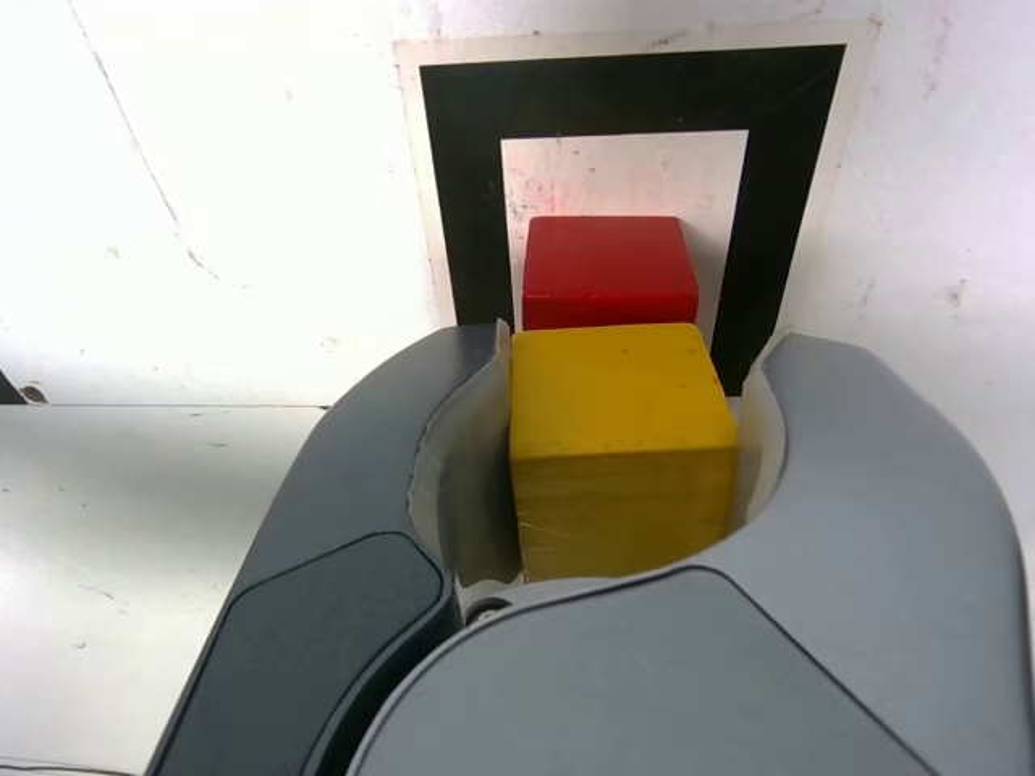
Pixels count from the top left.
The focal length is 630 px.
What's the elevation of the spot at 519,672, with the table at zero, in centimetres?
approx. 13.6 centimetres
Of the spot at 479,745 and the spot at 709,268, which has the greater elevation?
the spot at 479,745
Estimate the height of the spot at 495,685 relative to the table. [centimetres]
approx. 13.7 centimetres
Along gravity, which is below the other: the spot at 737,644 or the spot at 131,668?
the spot at 131,668
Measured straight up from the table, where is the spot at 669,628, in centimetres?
approx. 13.1 centimetres
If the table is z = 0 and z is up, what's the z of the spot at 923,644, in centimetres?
approx. 13.2 centimetres
